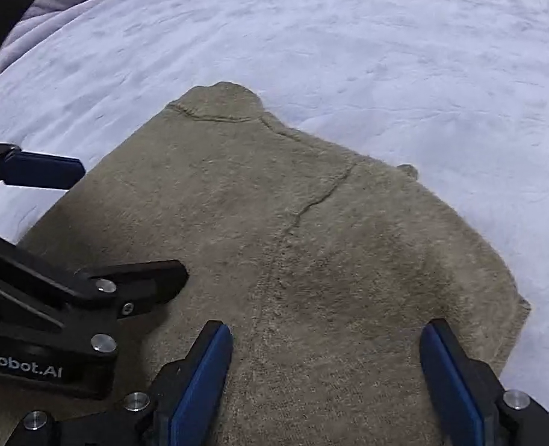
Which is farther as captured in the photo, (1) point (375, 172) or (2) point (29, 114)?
(2) point (29, 114)

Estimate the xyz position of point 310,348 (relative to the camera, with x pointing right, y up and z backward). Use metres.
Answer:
(0.010, -0.038, -0.106)

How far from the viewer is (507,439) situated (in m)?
0.057

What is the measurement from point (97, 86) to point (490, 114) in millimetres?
339

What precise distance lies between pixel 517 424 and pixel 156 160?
7.48 inches

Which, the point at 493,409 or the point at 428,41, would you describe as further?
the point at 428,41

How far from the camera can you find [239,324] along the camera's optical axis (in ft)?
0.382

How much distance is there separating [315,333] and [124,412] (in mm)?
61

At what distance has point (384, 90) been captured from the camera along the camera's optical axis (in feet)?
0.734

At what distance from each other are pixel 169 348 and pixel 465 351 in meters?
0.096

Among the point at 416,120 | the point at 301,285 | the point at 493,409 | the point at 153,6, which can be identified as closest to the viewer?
the point at 493,409

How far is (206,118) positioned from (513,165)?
0.176 m

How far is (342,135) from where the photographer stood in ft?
0.678

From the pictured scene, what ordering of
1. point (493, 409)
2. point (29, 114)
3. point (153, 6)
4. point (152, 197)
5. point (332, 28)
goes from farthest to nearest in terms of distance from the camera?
point (153, 6)
point (29, 114)
point (332, 28)
point (152, 197)
point (493, 409)

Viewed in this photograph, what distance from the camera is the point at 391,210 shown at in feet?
0.422

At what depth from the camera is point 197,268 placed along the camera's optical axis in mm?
137

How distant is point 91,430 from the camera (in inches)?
2.65

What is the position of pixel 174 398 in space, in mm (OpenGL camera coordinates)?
(-24, -40, -78)

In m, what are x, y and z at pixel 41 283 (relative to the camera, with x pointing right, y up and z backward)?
(-0.069, -0.017, -0.092)

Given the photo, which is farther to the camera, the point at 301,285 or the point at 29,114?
the point at 29,114

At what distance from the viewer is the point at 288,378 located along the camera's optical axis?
0.332ft

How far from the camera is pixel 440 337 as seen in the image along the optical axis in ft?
0.297

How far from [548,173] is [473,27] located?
17.6cm
